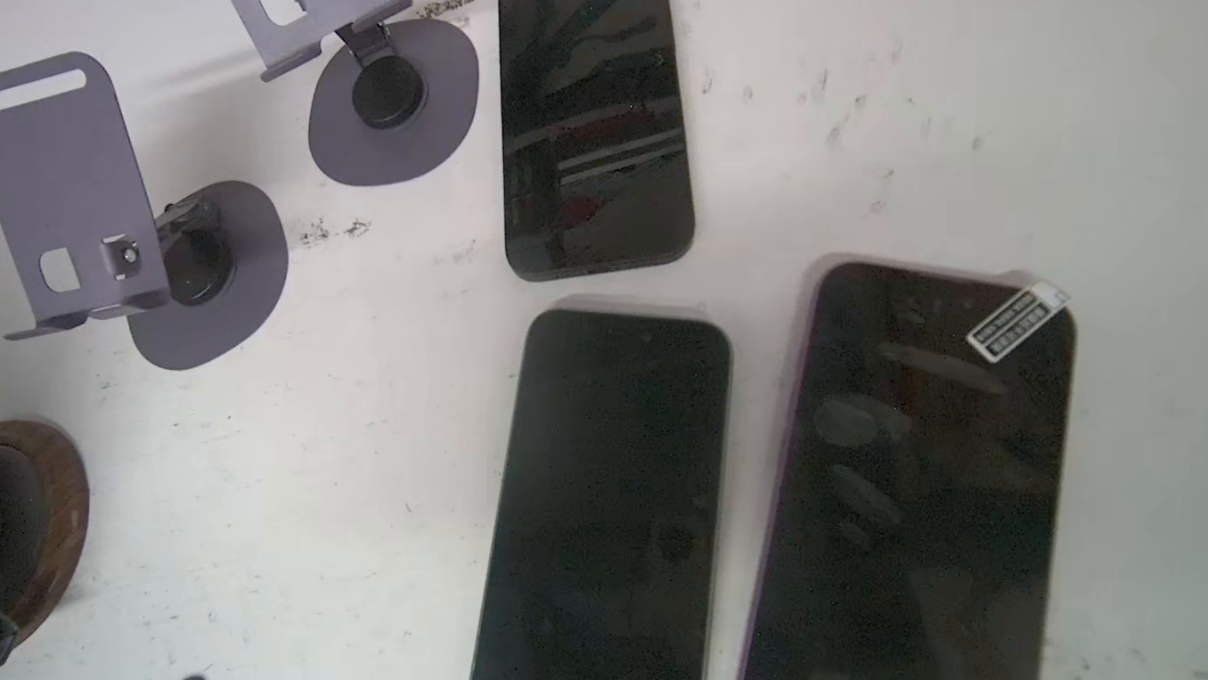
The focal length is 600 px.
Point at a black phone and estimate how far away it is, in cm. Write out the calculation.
Pixel: (598, 569)
Opposite edges: (488, 564), (712, 584)
Span in the image = √((712 - 488)² + (584 - 564)²) = 225 px
Real span ≈ 7.1 cm
Depth = focal length · real span / span in the image = 600 · 7.1 / 225 = 18.9 cm
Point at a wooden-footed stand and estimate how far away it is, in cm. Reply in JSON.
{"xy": [61, 504], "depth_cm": 24.7}
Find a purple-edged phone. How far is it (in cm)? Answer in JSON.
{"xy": [914, 504], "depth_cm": 17.7}
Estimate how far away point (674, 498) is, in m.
0.192
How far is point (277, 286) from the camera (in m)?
0.262
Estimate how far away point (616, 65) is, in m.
0.243
